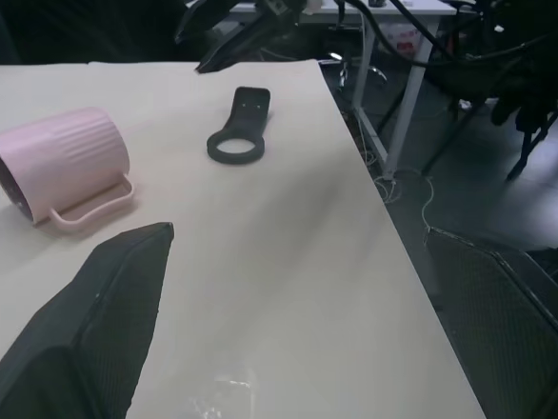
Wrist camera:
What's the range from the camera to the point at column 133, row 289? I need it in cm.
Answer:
7.3 centimetres
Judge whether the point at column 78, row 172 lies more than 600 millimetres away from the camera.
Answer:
no
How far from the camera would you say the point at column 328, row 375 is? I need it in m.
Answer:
0.228 metres
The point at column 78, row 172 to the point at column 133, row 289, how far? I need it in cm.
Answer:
29.1 centimetres
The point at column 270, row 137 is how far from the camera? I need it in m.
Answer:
0.466 metres
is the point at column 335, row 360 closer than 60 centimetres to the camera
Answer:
yes
